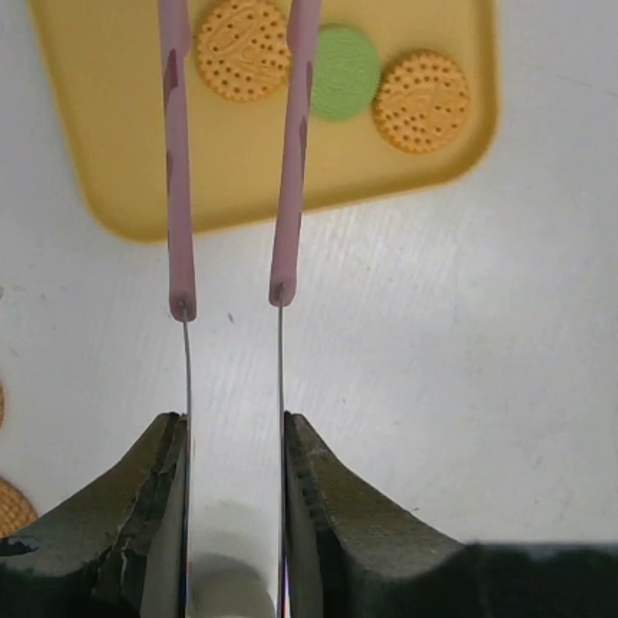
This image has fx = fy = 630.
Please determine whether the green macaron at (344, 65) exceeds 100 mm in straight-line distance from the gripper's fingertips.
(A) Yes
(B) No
A
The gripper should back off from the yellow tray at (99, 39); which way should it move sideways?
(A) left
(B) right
B
